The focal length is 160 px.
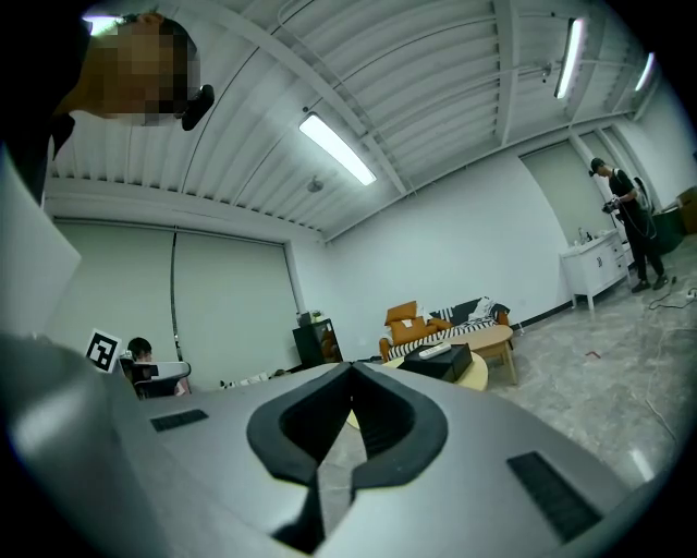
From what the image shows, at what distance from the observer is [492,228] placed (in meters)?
1.975

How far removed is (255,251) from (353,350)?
8.257ft

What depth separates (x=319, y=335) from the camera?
197.8cm

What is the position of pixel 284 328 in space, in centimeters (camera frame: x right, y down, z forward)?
(-100.1, 70.1, 233.9)

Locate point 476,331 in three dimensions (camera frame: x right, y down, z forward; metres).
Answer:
(1.310, 0.521, 1.447)

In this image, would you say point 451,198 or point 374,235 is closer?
point 451,198

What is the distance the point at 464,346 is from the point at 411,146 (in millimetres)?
2490

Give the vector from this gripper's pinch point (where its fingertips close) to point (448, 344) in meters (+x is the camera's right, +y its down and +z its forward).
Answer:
(0.394, 0.198, 0.474)

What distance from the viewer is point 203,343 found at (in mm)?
1412

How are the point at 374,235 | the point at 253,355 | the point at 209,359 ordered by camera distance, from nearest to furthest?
the point at 209,359
the point at 253,355
the point at 374,235

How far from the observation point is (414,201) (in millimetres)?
2640

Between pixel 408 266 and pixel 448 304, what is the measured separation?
89.3cm

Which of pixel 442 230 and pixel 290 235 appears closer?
pixel 442 230

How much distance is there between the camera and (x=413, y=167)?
221.8 cm

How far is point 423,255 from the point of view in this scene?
2586 mm

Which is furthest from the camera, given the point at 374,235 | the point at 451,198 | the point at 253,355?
the point at 374,235

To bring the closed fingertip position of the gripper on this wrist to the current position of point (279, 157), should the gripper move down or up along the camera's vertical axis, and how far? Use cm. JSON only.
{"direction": "up", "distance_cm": 147.1}

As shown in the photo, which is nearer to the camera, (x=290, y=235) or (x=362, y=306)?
(x=290, y=235)

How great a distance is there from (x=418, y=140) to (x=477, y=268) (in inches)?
79.32

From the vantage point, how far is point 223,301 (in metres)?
1.769

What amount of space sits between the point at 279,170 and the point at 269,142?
409 millimetres

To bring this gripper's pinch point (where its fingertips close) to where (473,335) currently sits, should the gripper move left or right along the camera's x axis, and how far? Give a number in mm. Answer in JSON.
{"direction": "right", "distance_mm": 1239}

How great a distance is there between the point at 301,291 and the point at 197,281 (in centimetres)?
148.8

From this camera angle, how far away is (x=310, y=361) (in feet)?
6.345

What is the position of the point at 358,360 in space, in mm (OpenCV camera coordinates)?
(152, 1564, 3119)

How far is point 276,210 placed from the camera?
2.393 meters

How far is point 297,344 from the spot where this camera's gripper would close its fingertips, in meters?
2.211
